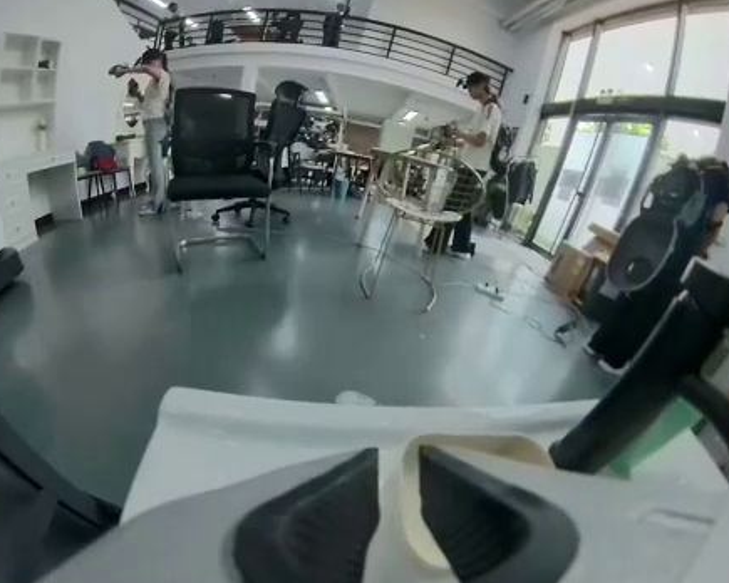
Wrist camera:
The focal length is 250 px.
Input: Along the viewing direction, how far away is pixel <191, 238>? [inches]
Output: ~65.0 inches.
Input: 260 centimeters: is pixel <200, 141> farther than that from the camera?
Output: No.
